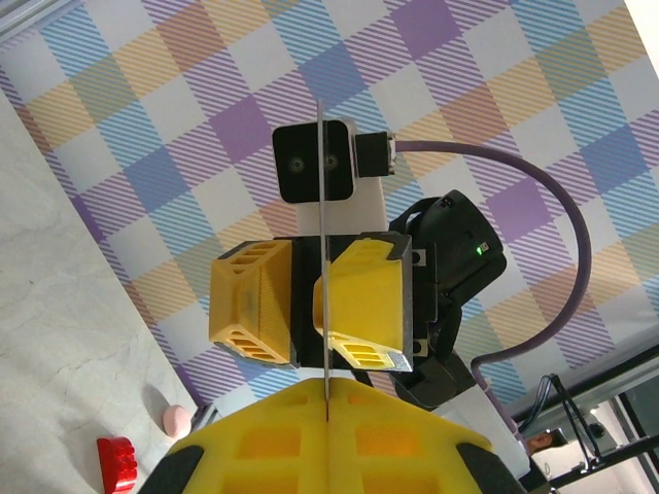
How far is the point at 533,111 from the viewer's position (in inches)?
26.81

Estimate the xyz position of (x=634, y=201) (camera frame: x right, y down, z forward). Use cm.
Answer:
(54.1, -8.2, 69.5)

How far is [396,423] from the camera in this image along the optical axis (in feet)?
0.23

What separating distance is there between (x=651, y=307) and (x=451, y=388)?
25.34 inches

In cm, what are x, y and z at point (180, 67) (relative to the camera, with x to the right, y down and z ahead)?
(-24.4, -30.9, 68.4)

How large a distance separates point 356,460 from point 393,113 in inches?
27.04

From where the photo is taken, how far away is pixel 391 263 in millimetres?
144

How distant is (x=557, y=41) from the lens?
66.8cm

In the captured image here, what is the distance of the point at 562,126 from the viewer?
0.68 m

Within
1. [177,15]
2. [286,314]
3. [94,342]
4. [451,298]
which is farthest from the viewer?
[177,15]

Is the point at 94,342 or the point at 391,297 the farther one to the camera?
the point at 94,342

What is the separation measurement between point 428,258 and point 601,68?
2.268 feet

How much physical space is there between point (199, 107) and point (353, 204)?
574 millimetres

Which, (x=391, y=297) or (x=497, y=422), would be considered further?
(x=497, y=422)

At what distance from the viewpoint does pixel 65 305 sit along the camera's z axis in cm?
52.0

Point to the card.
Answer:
(321, 207)

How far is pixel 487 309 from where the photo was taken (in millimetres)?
719

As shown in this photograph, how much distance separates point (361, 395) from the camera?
0.264 ft
